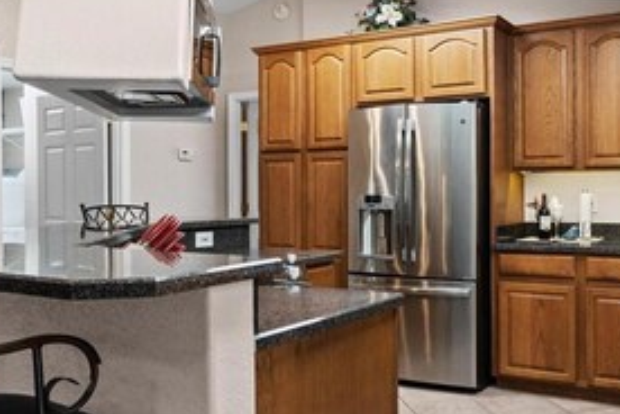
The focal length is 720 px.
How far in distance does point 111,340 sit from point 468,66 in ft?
10.4

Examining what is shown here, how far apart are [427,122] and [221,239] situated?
1.39 metres

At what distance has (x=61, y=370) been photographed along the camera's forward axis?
1.79 metres

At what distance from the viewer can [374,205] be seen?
4.48m

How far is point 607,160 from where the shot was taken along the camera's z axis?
161 inches

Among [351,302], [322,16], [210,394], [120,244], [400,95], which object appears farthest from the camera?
[322,16]

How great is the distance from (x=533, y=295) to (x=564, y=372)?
1.53 feet

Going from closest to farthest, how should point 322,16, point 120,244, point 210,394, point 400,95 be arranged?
point 210,394 → point 120,244 → point 400,95 → point 322,16

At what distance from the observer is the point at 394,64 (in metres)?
4.59

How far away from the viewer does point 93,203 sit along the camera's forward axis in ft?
18.2

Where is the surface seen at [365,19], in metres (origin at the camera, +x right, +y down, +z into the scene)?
(0.38, -1.27, 4.82)

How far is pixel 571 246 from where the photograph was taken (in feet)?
13.0

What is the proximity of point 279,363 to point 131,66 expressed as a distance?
1.34 m

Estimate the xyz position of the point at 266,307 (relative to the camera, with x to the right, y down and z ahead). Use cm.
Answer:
(-11, 27, 196)

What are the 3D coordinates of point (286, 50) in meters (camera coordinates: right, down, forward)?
(-0.15, -1.10, 5.11)

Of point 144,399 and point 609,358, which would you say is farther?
point 609,358

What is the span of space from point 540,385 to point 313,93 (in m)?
2.42

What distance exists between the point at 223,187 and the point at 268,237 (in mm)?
1071

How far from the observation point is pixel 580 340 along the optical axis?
394cm

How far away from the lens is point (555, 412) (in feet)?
12.4

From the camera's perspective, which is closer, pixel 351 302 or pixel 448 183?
pixel 351 302

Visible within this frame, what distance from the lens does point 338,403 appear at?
1881 mm

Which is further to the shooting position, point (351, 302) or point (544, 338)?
point (544, 338)
